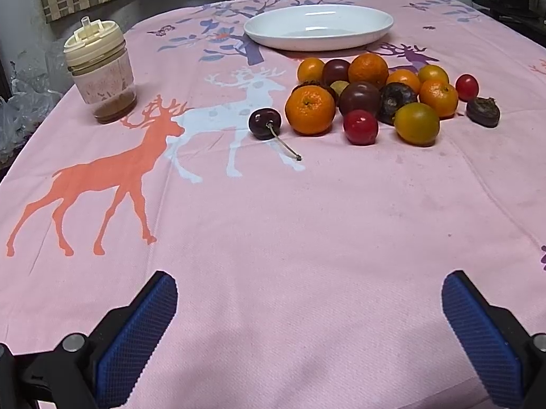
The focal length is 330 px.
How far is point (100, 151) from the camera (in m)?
0.30
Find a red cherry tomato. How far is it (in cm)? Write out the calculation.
Position in the image: (358, 124)
Opposite edges: (360, 109), (360, 145)
Apparent span = 145 - 109 = 36 px
Actual span ~ 3.0 cm
Depth = focal length * actual span / apparent span = 330 * 3.0 / 36 = 27.5 cm
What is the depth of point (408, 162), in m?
0.25
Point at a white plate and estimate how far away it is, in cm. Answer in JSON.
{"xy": [308, 27], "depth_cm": 54.6}
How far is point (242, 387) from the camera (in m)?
0.13
